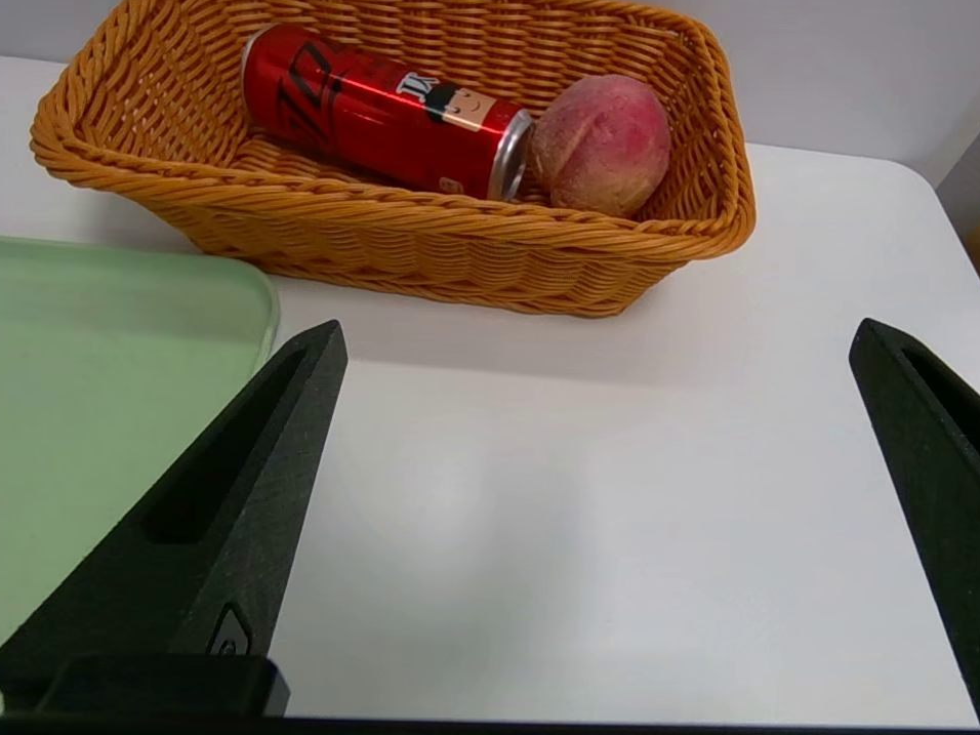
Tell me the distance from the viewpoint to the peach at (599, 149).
Roughly 32 centimetres.
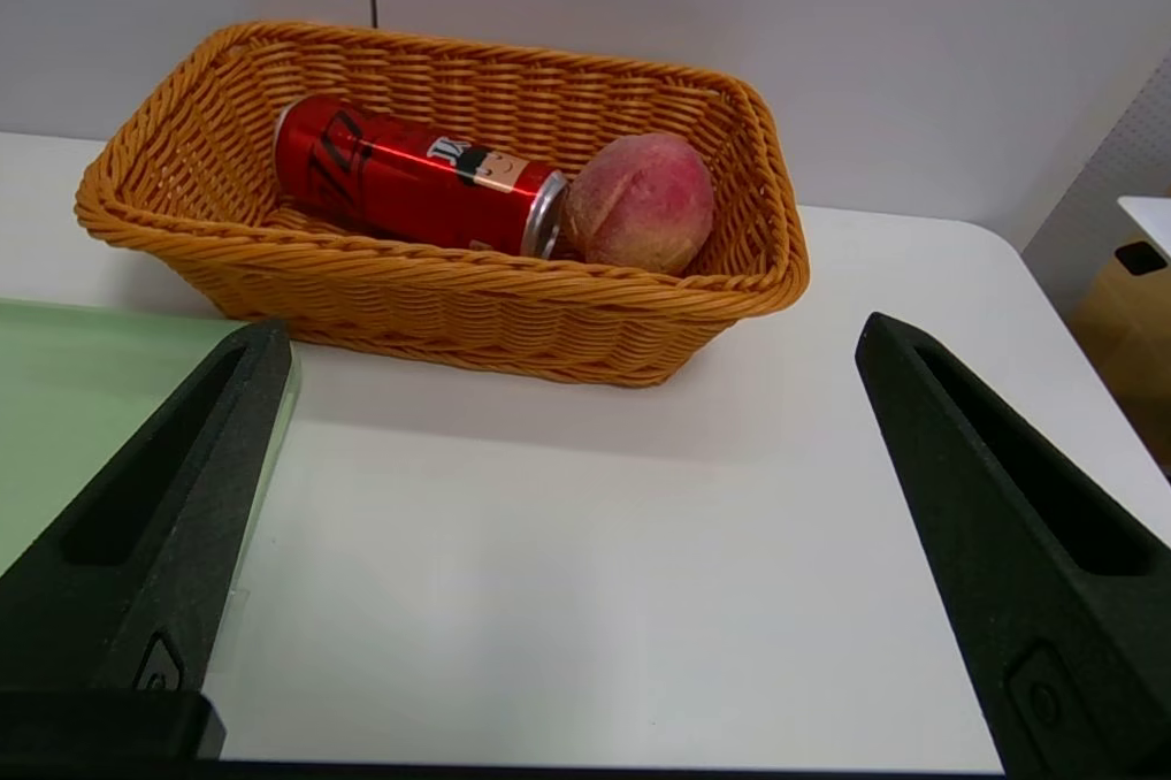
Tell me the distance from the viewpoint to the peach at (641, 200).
Roughly 34 centimetres.
